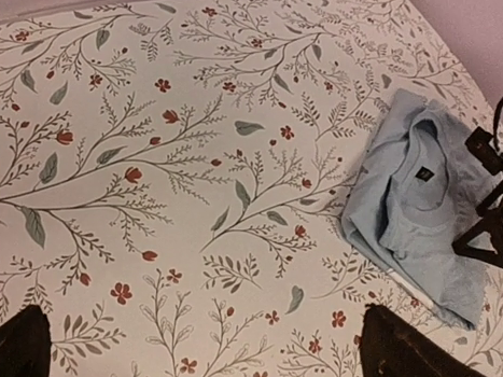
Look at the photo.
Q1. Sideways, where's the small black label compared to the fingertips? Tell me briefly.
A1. I'd say 10.8 inches to the right.

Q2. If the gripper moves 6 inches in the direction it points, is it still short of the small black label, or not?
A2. Yes.

